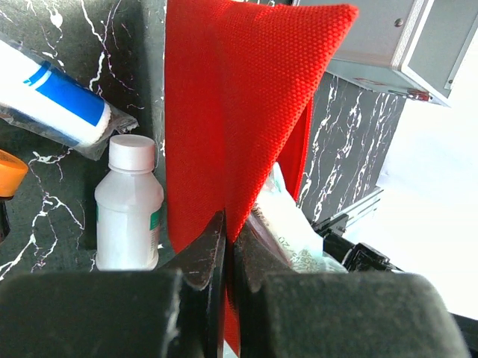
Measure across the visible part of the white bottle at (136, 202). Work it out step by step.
Physical span ≈ 4.3 cm
Opposite edges: (96, 202), (162, 202)
Apparent span = 162 - 96 = 66 px
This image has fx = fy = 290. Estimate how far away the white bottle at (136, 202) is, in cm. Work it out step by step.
Depth = focal length * physical span / apparent span = 290 * 4.3 / 66 = 18.9 cm
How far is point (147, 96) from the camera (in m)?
0.211
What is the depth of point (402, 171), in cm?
70.1
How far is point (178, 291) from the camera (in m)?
0.037
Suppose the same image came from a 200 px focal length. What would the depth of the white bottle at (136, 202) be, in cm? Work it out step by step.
Depth = focal length * physical span / apparent span = 200 * 4.3 / 66 = 13.0 cm
